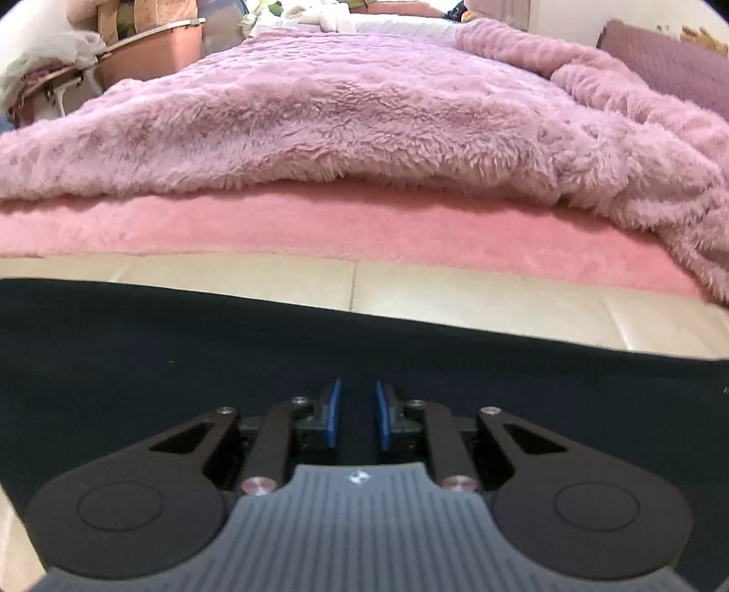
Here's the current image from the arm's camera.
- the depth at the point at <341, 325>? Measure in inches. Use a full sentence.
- The point at <341, 325> has a depth from the camera of 6.6 inches.
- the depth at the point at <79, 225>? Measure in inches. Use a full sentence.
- The point at <79, 225> has a depth from the camera of 11.1 inches.
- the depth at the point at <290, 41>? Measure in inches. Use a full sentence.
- The point at <290, 41> has a depth from the camera of 42.7 inches.
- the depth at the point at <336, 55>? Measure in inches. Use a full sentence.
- The point at <336, 55> has a depth from the camera of 24.3 inches.
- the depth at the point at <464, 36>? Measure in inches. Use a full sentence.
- The point at <464, 36> has a depth from the camera of 45.3 inches.
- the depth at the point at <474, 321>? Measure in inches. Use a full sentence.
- The point at <474, 321> has a depth from the camera of 8.0 inches.
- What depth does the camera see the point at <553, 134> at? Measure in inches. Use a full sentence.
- Relative to the camera, the point at <553, 134> sits at a depth of 9.6 inches.
